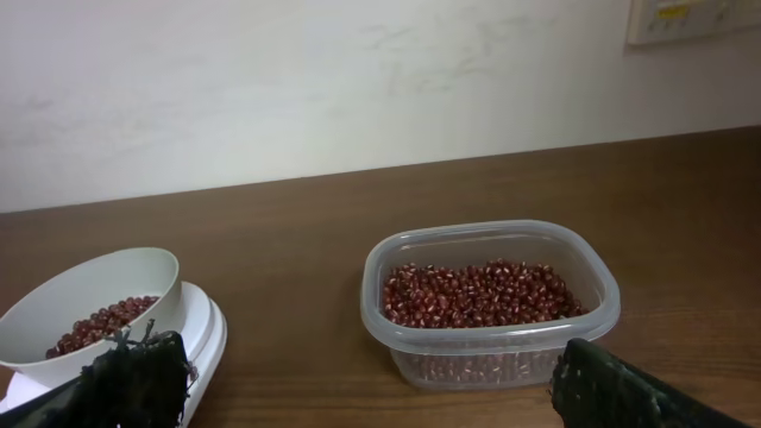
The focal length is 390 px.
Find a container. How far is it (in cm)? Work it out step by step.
Pixel: (490, 357)
Edges: (362, 316), (618, 295)
Size in pixels = sqrt((618 - 362)^2 + (316 - 295)^2) = 257 px
Physical size: about 15.5 cm
Depth = focal length * physical size / size in pixels = 390 * 15.5 / 257 = 23.5 cm
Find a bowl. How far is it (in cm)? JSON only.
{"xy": [133, 272], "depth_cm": 33.2}
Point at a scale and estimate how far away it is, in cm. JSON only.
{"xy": [205, 328], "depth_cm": 30.5}
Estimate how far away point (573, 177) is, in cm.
51.9
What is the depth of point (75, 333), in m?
0.296
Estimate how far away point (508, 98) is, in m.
0.574
